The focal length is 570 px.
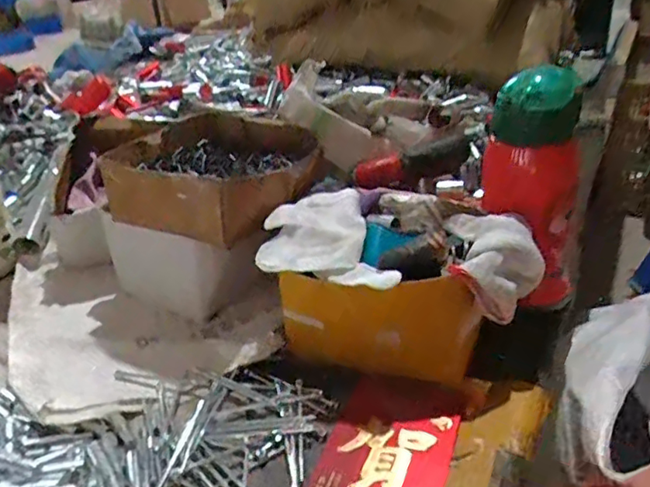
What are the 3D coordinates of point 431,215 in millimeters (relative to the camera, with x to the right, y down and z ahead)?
(96, -25, 508)

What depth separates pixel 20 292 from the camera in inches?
23.71

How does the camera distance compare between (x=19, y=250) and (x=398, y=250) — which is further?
(x=19, y=250)

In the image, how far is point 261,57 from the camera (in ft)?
4.21

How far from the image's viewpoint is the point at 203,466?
39.9cm

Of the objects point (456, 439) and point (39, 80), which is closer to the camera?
point (456, 439)

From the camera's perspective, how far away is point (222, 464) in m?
0.40

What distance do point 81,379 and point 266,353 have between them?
156 millimetres

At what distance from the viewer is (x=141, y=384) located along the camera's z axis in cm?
47.6

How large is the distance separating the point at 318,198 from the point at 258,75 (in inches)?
29.21

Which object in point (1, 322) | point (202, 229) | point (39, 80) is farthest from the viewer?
point (39, 80)

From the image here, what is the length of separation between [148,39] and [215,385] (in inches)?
72.42

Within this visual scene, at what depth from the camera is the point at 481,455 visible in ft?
1.27

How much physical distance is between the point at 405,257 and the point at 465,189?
0.26 meters

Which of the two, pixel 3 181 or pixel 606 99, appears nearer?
pixel 606 99

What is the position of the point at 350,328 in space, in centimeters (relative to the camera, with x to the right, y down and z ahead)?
(2.0, 6.8, 45.0)

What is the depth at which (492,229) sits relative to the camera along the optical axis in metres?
0.44

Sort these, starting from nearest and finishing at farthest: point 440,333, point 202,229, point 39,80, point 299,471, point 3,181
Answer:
point 299,471 < point 440,333 < point 202,229 < point 3,181 < point 39,80

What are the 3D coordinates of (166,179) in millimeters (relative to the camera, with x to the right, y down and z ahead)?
(-136, -55, 485)

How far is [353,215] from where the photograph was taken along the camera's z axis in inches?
18.73

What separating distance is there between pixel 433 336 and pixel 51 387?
31.3 cm

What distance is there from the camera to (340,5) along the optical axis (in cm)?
123.7

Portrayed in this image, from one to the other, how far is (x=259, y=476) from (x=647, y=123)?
46.0 centimetres
